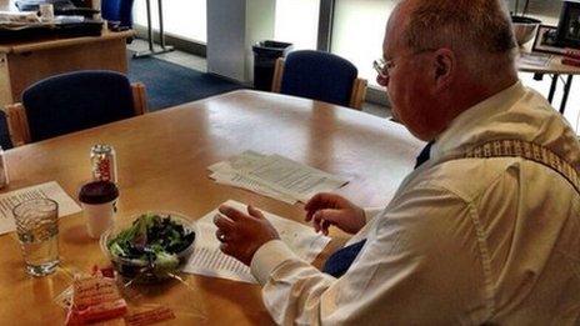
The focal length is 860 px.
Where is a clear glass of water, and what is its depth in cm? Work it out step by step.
Location: (38, 234)
Opposite edges: (35, 199), (43, 275)
Apparent span = √((43 - 35)² + (275 - 199)²) = 76 px
Actual span ≈ 13.8 cm
Distance = focal length × actual span / apparent span = 860 × 13.8 / 76 = 156.2 cm
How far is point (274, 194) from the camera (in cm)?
185.2
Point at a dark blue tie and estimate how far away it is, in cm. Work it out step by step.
Location: (354, 249)
Opposite edges: (330, 274), (431, 141)
Apparent span = √((431 - 330)² + (274 - 141)²) = 167 px
Actual span ≈ 30.3 cm
Distance = focal length × actual span / apparent span = 860 × 30.3 / 167 = 156.0 cm
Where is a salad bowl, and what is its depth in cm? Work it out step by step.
Location: (150, 245)
Opposite edges: (105, 254), (196, 234)
Apparent span = √((196 - 105)² + (254 - 234)²) = 93 px
Actual span ≈ 16.9 cm
Distance = focal length × actual span / apparent span = 860 × 16.9 / 93 = 156.3 cm
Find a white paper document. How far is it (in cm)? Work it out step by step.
Location: (235, 267)
Opposite edges: (191, 255), (329, 237)
Apparent span = √((329 - 191)² + (255 - 237)²) = 139 px
Actual span ≈ 26.6 cm
Distance = focal length × actual span / apparent span = 860 × 26.6 / 139 = 164.6 cm
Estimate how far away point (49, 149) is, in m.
2.000
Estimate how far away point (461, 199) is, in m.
1.210
